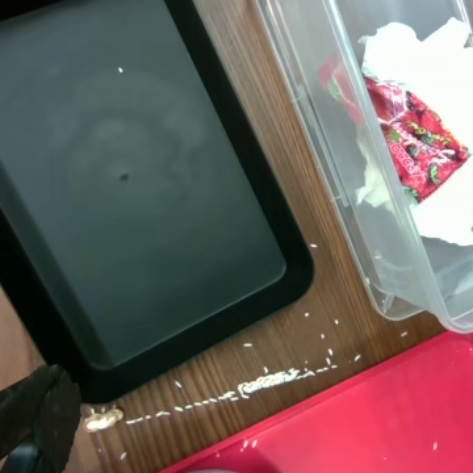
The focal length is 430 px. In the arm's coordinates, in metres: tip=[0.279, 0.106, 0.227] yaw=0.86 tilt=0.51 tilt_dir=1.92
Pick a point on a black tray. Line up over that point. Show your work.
Black tray: at (75, 117)
Spot straight below the gripper: (196, 276)
Gap right in the image ≈ -0.086 m
Gap up in the image ≈ 0.114 m
Image right, in the arm's axes = (cos(yaw), sin(yaw)) = (cos(0.86), sin(0.86)) = (0.652, 0.758)
Image up, in the arm's axes = (-sin(yaw), cos(yaw)) = (-0.758, 0.652)
Move = gap right × image right + gap up × image up = -0.086 × (0.652, 0.758) + 0.114 × (-0.758, 0.652) = (-0.142, 0.009) m
Goal = tip + move = (0.279, 0.106) + (-0.142, 0.009) = (0.137, 0.115) m
Length of the move = √((-0.142)² + 0.009²) = 0.142 m
Lined up to begin with (within 0.02 m)? 0.142 ≥ 0.02, so no
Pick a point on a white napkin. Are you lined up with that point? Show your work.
White napkin: at (467, 86)
Spot straight below the gripper: (196, 276)
Gap right in the image ≈ 0.207 m
Gap up in the image ≈ 0.154 m
Image right, in the arm's axes = (cos(yaw), sin(yaw)) = (cos(0.86), sin(0.86)) = (0.652, 0.758)
Image up, in the arm's axes = (-sin(yaw), cos(yaw)) = (-0.758, 0.652)
Move = gap right × image right + gap up × image up = 0.207 × (0.652, 0.758) + 0.154 × (-0.758, 0.652) = (0.018, 0.257) m
Goal = tip + move = (0.279, 0.106) + (0.018, 0.257) = (0.297, 0.363) m
Length of the move = √(0.018² + 0.257²) = 0.258 m
Lined up (within 0.02 m)? 0.258 ≥ 0.02, so no
